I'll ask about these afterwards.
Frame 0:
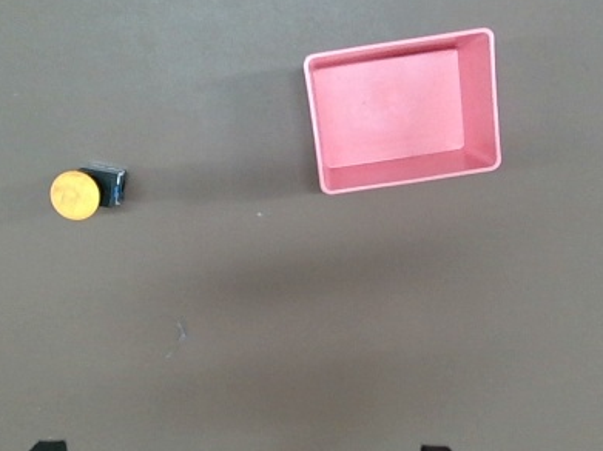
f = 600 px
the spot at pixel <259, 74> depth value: 522 mm.
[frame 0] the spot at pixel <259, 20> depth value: 511 mm.
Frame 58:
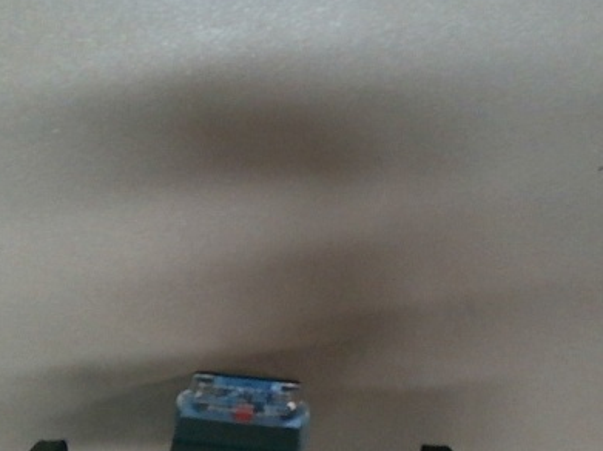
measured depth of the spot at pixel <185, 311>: 174 mm.
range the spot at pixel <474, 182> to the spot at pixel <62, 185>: 114 mm.
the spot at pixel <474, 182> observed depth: 166 mm.
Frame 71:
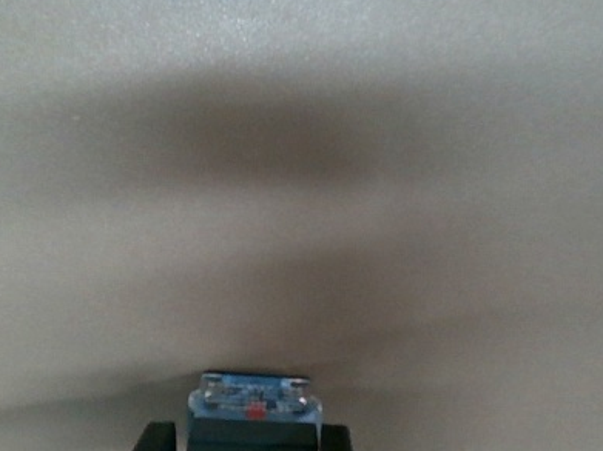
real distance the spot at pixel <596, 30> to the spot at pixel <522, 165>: 38 mm.
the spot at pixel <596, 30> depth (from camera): 154 mm.
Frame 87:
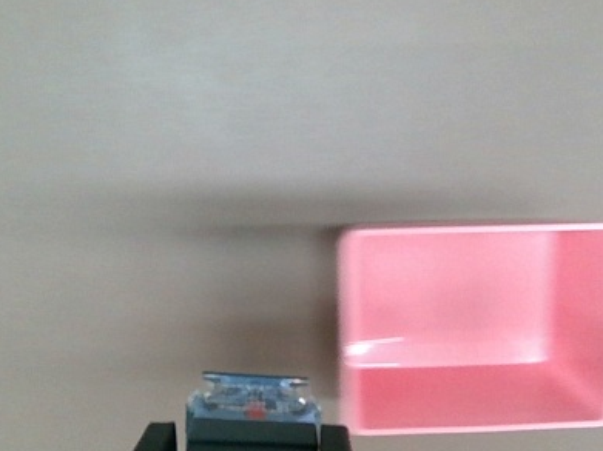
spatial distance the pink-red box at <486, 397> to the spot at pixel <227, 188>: 193 mm.
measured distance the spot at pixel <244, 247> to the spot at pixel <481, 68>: 175 mm.
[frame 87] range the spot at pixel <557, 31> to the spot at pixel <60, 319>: 342 mm.
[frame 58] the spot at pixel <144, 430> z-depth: 184 mm.
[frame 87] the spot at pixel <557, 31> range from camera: 351 mm.
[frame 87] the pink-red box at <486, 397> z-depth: 340 mm.
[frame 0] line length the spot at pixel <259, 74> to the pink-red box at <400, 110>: 127 mm.
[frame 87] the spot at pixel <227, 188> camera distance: 355 mm.
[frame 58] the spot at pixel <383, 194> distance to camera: 166 mm.
